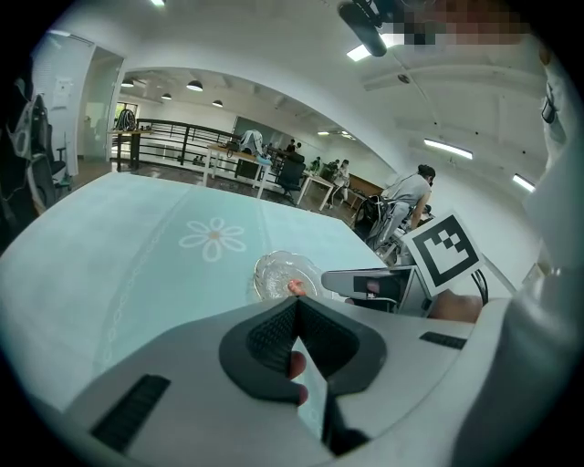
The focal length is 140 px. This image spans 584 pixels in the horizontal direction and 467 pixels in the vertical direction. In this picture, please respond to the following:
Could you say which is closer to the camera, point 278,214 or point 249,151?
point 278,214

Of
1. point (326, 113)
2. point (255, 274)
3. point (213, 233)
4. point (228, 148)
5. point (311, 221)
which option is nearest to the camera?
point (255, 274)

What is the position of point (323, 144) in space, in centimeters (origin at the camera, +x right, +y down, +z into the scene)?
(120.4, -349.5, 495.7)

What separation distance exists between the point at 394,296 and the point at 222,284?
0.25m

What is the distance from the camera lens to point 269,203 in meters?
0.57

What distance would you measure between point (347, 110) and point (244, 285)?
3.82 metres

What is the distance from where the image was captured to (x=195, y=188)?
0.43 m

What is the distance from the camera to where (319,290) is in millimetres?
274

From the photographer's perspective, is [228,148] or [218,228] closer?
[218,228]

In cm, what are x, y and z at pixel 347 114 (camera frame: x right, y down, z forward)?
(123.0, -268.3, 248.2)

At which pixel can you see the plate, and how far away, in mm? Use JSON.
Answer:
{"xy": [271, 272], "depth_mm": 271}

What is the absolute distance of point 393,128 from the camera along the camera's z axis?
289.2 centimetres

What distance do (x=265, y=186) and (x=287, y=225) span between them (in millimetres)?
2688

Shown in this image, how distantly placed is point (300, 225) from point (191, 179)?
98.16 inches

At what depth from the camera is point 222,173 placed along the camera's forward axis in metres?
2.52

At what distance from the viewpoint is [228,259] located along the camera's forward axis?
261mm

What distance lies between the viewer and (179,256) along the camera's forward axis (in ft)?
0.69

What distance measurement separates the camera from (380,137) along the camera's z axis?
2985 millimetres
